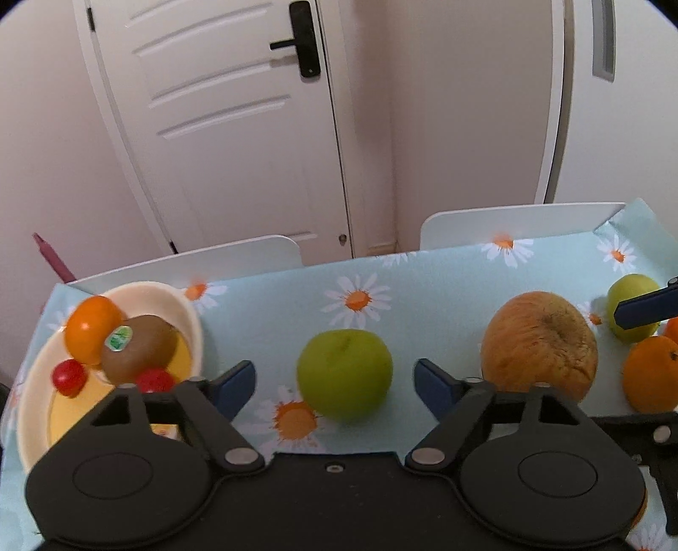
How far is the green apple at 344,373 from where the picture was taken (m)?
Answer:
From the lens, the green apple at 344,373 is about 0.142 m away.
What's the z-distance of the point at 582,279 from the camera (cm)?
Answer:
The point at 582,279 has a depth from the camera of 22.5 cm.
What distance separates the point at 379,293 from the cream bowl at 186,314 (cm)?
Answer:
As the crow flies, the point at 379,293 to the cream bowl at 186,314 is 14.6 cm.
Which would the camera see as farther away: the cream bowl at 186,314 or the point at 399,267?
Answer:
Checking the cream bowl at 186,314 against the point at 399,267, the farther from the camera turns out to be the point at 399,267.
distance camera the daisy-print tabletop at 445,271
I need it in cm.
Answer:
The daisy-print tabletop at 445,271 lies at roughly 25.1 cm from the camera.
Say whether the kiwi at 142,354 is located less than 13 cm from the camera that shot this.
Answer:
no
